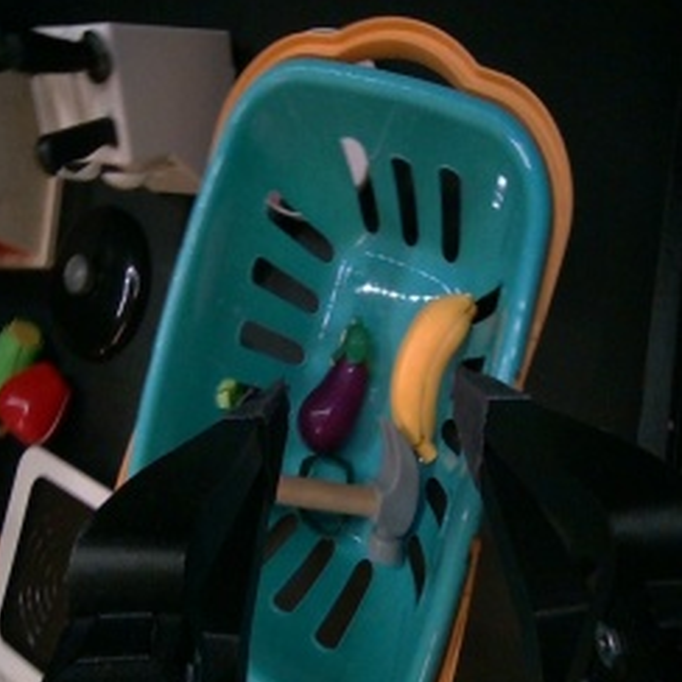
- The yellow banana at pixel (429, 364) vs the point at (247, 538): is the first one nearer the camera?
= no
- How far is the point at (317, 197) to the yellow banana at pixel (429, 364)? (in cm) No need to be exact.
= 12
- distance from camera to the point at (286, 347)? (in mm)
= 345
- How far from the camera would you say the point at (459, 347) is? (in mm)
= 302
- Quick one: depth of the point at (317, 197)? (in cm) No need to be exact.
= 32
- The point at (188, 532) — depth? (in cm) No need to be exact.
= 7
